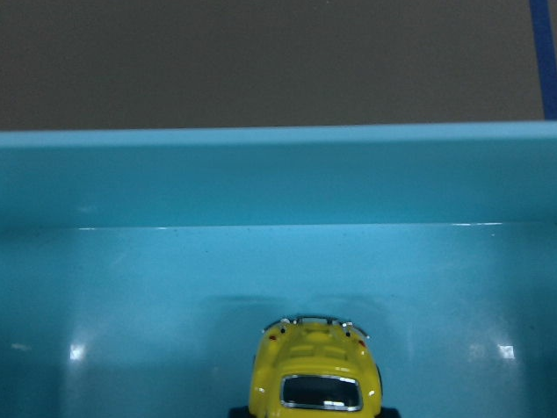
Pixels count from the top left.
**Question:** Give me the depth of point [339, 162]. [cm] Number only.
**Answer:** 12.2

**Question:** Which has the larger depth value, point [254, 172] or point [25, 386]?
**Answer:** point [25, 386]

**Question:** If I drew a straight line from point [397, 210] to point [254, 172], how long would it be? [cm] Number only.
**Answer:** 7.5

**Question:** Range to point [510, 232]? [cm] Number only.
**Answer:** 19.6

**Question:** What's the camera depth reading for point [423, 289]? [cm] Number only.
**Answer:** 19.1

**Question:** Tell me the distance from the camera to point [229, 260]. [cm] Number only.
**Answer:** 19.6

**Question:** the depth at point [397, 210]? [cm] Number only.
**Answer:** 17.5

